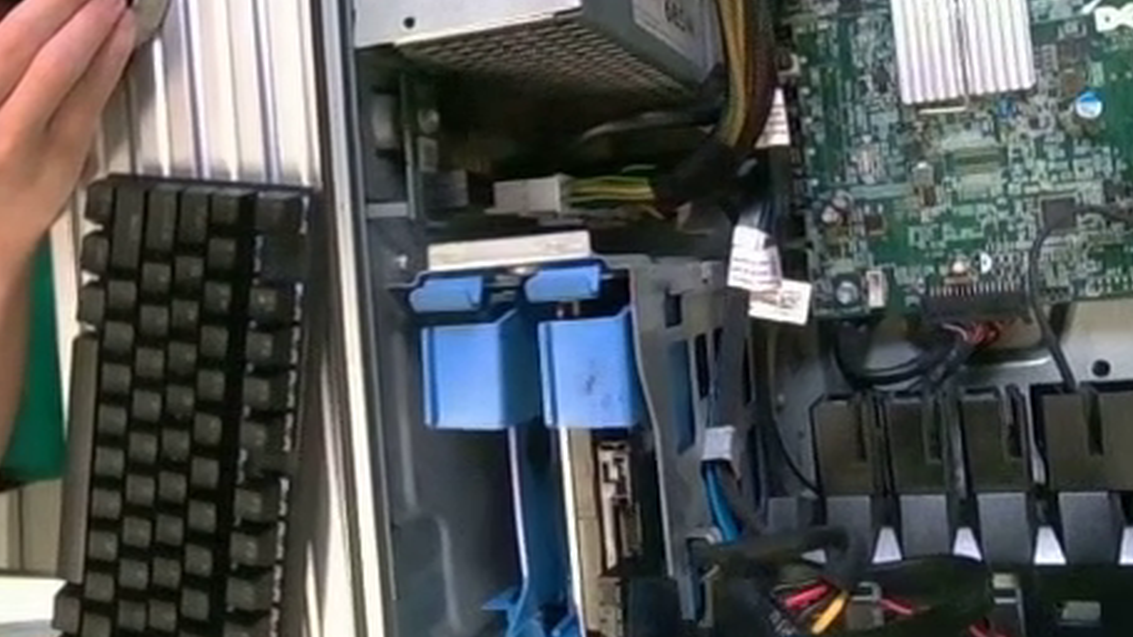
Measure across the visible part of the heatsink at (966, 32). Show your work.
Physical size: about 4.2 cm
Endpoints: (896, 40), (1029, 26)
Size in the image = sqrt((1029 - 896)^2 + (40 - 26)^2) = 134 px
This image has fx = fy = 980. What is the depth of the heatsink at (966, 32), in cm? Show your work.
Distance = focal length * physical size / size in the image = 980 * 4.2 / 134 = 30.7 cm
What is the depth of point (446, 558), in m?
0.270
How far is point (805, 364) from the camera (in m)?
0.357
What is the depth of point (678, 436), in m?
0.252
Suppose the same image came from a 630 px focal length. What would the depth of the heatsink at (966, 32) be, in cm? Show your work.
Distance = focal length * physical size / size in the image = 630 * 4.2 / 134 = 19.7 cm
